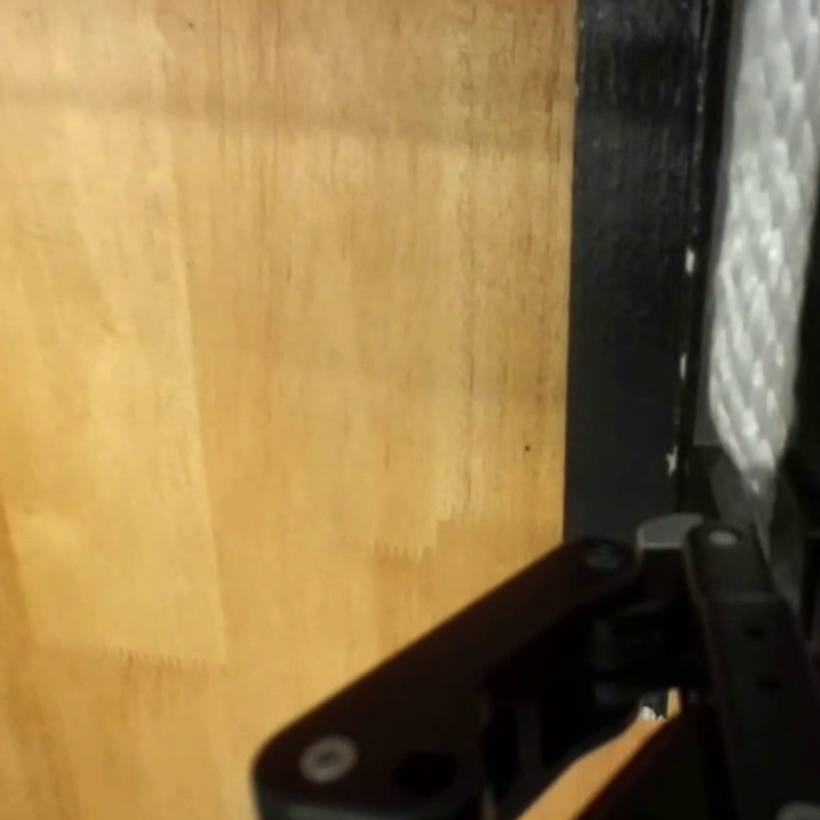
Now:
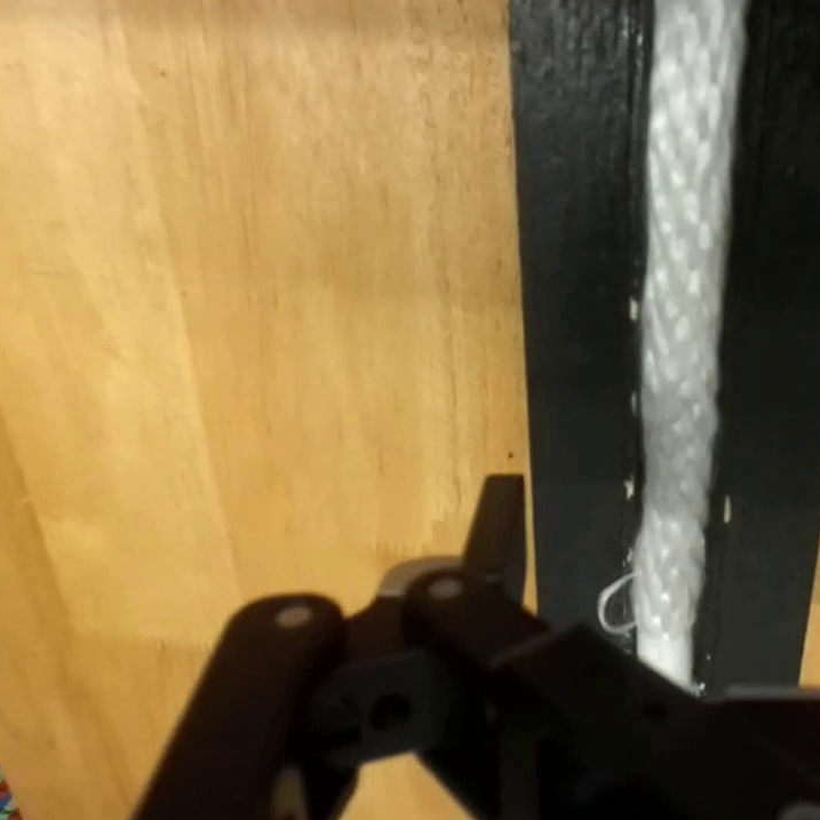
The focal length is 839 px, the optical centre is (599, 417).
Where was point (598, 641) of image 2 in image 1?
on the gripper
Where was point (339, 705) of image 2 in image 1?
on the gripper
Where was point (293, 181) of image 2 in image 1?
[318, 143]
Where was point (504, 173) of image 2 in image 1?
[542, 140]
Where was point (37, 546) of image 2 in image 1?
[1, 541]
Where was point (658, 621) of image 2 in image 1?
hidden
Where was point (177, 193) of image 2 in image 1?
[194, 153]
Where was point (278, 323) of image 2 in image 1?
[289, 296]
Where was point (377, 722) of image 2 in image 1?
on the gripper
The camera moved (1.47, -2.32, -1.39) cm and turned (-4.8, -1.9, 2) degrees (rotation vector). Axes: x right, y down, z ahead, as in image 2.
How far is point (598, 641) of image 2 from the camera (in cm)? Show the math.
Match in image 1: it moves with the camera, so can't triangulate
Estimated depth ≈ 9.6 cm
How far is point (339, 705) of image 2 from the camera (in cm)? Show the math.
Match in image 1: it moves with the camera, so can't triangulate
Estimated depth ≈ 10.8 cm
